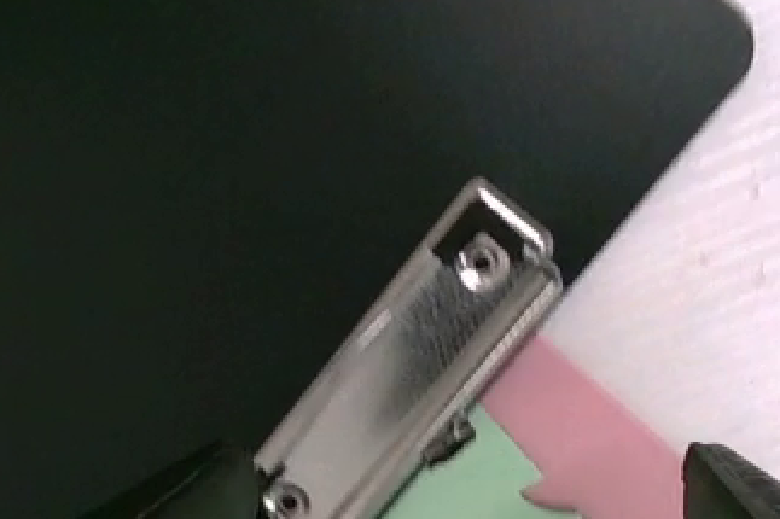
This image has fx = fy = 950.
(1) Is the metal clip near <385, 411> still farther away than 0.08 m along the line the tool tip is pointing?
[A] No
[B] Yes
Solution: A
(2) side-to-side offset of the metal clip near <385, 411> from fingertips
Solution: left 0.019 m
